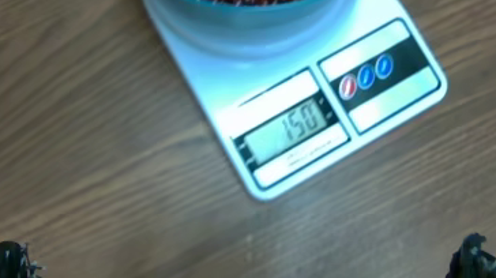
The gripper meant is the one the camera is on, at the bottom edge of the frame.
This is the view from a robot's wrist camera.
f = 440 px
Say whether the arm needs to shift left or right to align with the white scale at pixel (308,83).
right
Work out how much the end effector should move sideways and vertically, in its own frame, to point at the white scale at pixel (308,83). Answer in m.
right: 0.041 m / down: 0.039 m
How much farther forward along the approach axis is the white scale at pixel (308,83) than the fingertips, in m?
0.198 m
